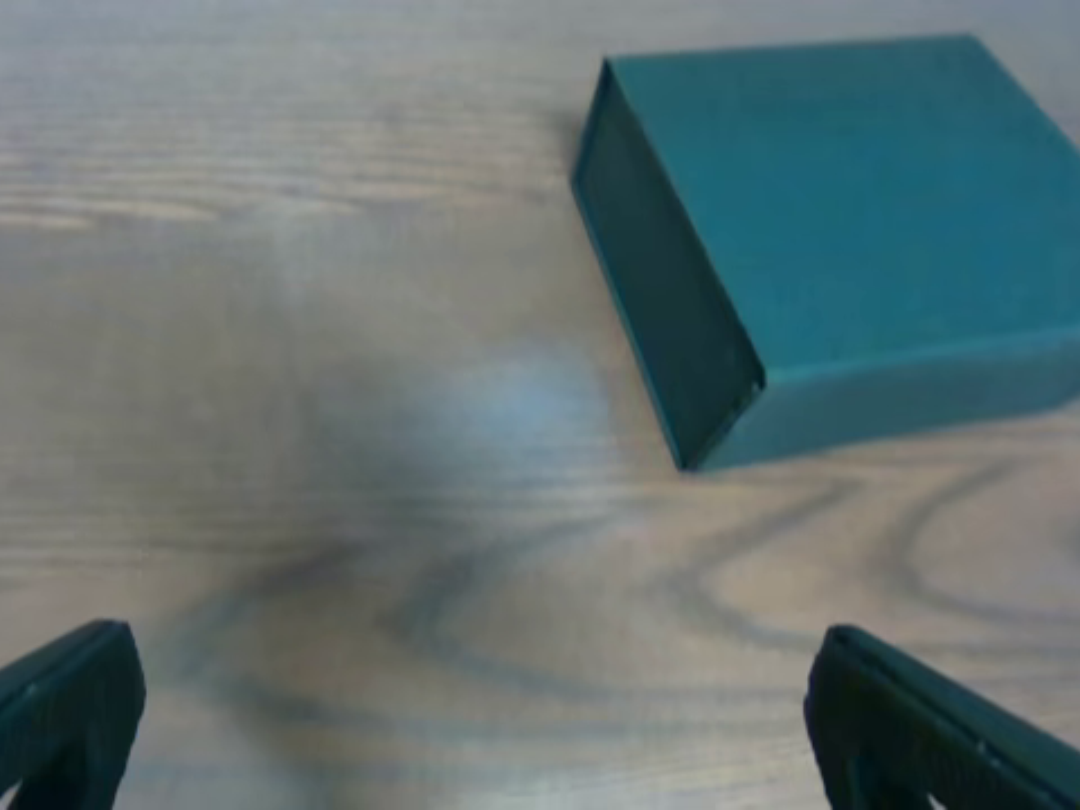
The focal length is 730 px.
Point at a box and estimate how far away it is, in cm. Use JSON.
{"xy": [885, 271], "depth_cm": 28.1}
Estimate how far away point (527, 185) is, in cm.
40.5
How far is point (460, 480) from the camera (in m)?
0.32
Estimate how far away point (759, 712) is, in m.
0.28
